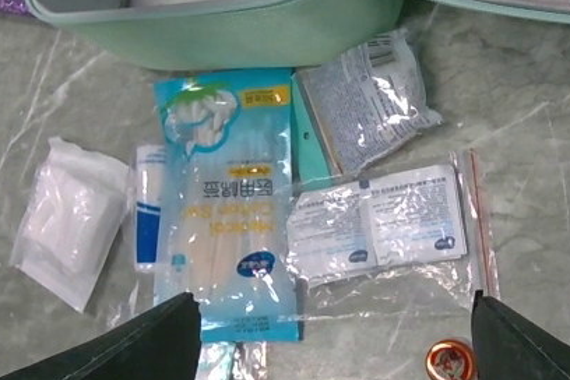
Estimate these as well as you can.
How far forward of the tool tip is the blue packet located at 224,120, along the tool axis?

About 7.8 in, forward only.

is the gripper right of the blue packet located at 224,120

yes

